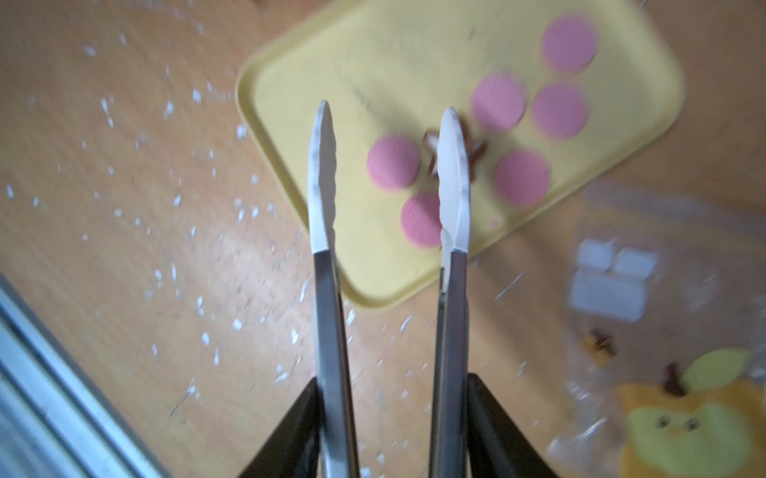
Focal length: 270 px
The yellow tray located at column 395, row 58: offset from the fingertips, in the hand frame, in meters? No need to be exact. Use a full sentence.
From the current fingertip position, the yellow tray is reached by moving 0.00 metres to the right, 0.11 metres up and 0.20 metres forward.
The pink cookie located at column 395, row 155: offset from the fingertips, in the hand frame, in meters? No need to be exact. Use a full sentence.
From the current fingertip position, the pink cookie located at column 395, row 155 is reached by moving 0.00 metres to the right, 0.05 metres up and 0.16 metres forward.
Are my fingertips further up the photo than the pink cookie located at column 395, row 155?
No.
